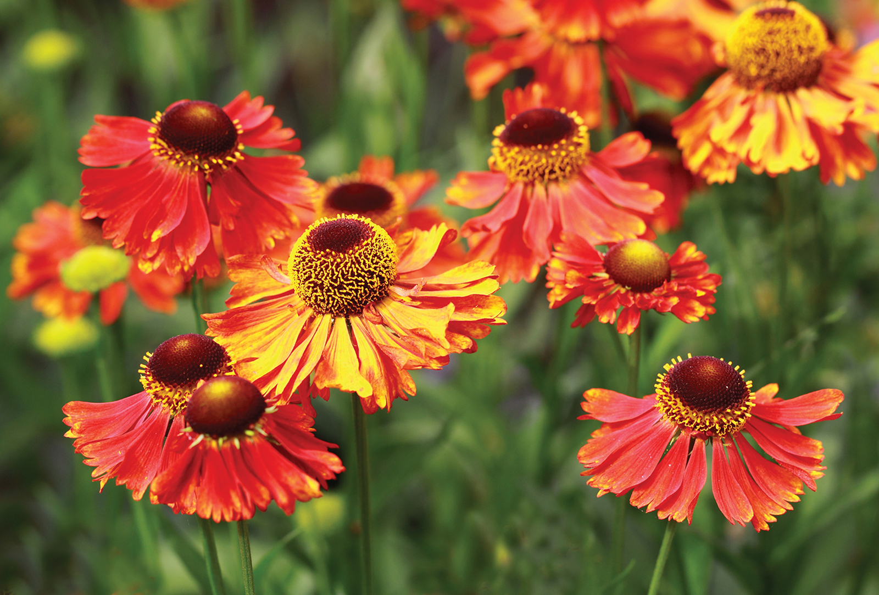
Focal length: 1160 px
What is the distance between the camera and the dark brown flower center @ (707, 385) (cm)?
=> From the viewpoint of this photo, the dark brown flower center @ (707, 385) is 19.9 cm away.
Does the gap between the lens and the golden flower disc @ (343, 265) exceed 40 cm?
=> no
What distance is the yellow-green unopened bud @ (94, 269) from the camera at (cm)?
=> Along the camera's viewing axis, the yellow-green unopened bud @ (94, 269) is 26.3 cm out.
I want to know how far the dark brown flower center @ (707, 385) is from the golden flower disc @ (343, 265). (in cm)
=> The vector from the dark brown flower center @ (707, 385) to the golden flower disc @ (343, 265) has a length of 6.8 cm.
Based on this photo, what's the distance between the yellow-green unopened bud @ (94, 269) and the orange flower @ (354, 312) (cm)?
=> As the crow flies, the yellow-green unopened bud @ (94, 269) to the orange flower @ (354, 312) is 7.8 cm.
whats closer to the camera the surface at (754, 39) or the surface at (282, 436)
=> Between the surface at (754, 39) and the surface at (282, 436), the one closer to the camera is the surface at (282, 436).
Compute the norm of the vector from the green stem @ (623, 501) to the surface at (279, 197). (in cm)
=> The green stem @ (623, 501) and the surface at (279, 197) are 9.2 cm apart.
